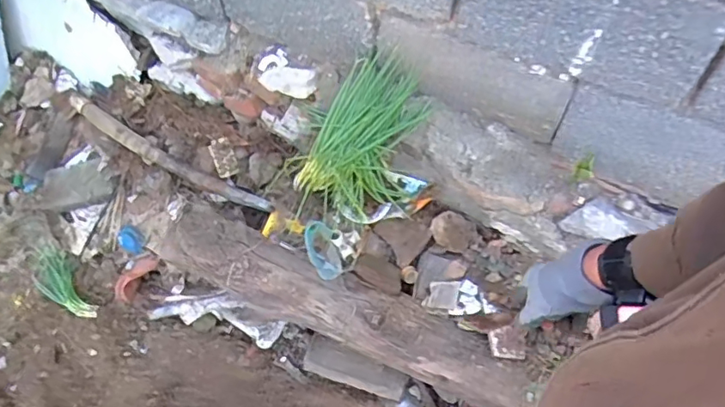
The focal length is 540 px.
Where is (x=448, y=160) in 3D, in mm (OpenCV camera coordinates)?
(177, -87, 1115)

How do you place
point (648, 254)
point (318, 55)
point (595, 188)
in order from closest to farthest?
1. point (648, 254)
2. point (595, 188)
3. point (318, 55)

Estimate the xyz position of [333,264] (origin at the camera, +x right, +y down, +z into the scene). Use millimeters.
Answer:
(-61, 130, 1157)

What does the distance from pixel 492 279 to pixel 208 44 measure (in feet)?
2.733

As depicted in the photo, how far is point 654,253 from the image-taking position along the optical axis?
0.506 m

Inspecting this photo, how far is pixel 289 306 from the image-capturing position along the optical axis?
1.126 metres

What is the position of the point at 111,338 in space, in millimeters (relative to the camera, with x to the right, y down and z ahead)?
(-635, 342, 1378)

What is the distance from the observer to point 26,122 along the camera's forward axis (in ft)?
5.293

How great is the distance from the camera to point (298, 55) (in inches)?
48.83

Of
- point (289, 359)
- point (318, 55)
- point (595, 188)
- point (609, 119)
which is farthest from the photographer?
point (289, 359)

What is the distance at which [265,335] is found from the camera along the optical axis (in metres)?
1.368

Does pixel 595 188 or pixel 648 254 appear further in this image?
pixel 595 188

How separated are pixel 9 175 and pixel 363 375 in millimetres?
1182

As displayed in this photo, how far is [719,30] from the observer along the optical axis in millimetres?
772

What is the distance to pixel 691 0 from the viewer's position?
762 millimetres

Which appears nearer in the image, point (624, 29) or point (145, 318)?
point (624, 29)

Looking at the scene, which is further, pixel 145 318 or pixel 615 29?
pixel 145 318

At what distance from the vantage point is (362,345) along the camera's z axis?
1.126 meters

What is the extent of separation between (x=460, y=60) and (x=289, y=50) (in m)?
0.427

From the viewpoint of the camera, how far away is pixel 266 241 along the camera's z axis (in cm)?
114.6

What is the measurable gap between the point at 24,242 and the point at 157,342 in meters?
0.495

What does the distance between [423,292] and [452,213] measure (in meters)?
0.182

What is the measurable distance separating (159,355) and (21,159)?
2.400ft
